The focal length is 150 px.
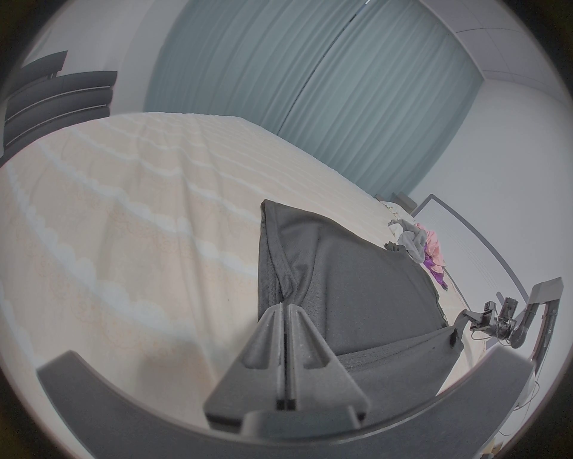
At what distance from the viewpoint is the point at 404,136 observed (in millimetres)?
1239

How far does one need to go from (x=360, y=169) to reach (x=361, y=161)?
0.09 m

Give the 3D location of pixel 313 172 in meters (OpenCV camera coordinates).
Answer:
(0.115, -0.238, 0.623)

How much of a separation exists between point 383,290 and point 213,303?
0.23m

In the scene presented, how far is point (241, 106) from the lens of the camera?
122.3 cm

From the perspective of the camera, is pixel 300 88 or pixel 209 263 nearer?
pixel 209 263

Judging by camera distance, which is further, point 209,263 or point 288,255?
point 288,255

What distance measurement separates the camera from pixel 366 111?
1.17 meters

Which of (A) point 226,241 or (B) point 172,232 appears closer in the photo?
(B) point 172,232

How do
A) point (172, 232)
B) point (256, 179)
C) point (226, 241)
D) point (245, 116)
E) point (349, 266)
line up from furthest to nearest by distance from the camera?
point (245, 116)
point (256, 179)
point (349, 266)
point (226, 241)
point (172, 232)

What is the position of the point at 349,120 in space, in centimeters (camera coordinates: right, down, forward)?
(62.1, -105.8, 124.2)

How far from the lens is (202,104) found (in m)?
1.21

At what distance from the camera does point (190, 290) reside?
97mm

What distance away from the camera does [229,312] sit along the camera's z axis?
0.337ft

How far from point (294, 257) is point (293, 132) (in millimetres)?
1537

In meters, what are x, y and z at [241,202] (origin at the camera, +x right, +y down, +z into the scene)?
(-0.063, -0.038, 0.214)

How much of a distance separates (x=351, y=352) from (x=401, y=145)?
197.7 centimetres

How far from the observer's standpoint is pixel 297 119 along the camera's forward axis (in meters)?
1.28

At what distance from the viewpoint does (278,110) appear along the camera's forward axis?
1.24 meters

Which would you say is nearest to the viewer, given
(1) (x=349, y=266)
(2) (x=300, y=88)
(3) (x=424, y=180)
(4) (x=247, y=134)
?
(1) (x=349, y=266)

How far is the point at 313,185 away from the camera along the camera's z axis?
0.47m

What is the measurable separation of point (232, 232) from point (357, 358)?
0.17 metres

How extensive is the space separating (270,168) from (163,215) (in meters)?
0.30
